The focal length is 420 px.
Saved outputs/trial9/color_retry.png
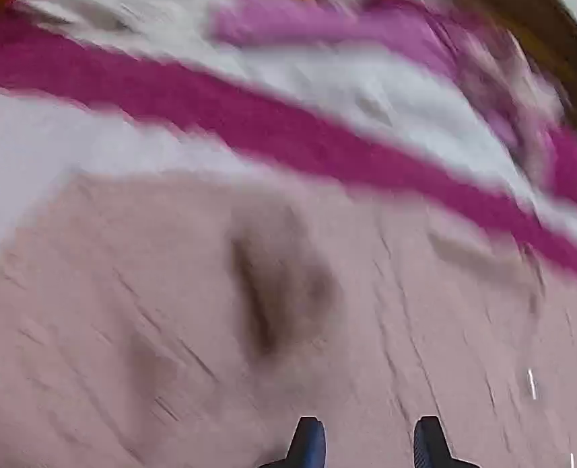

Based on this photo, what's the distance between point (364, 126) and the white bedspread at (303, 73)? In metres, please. 0.103
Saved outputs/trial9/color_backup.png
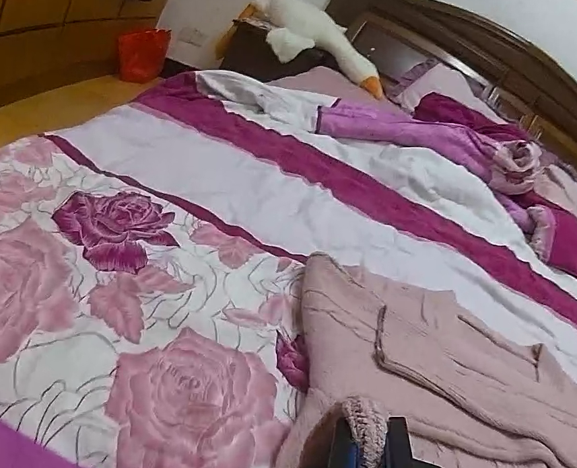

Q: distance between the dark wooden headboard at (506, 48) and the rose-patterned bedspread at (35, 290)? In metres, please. 2.142
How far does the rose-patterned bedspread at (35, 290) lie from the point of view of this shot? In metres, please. 0.255
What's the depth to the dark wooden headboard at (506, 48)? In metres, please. 1.715
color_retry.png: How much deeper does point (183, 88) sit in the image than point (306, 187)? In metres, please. 0.060
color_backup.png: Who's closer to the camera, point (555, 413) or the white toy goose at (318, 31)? point (555, 413)
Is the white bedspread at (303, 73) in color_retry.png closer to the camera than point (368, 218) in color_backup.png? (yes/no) Yes
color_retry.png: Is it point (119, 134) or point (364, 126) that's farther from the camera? point (364, 126)
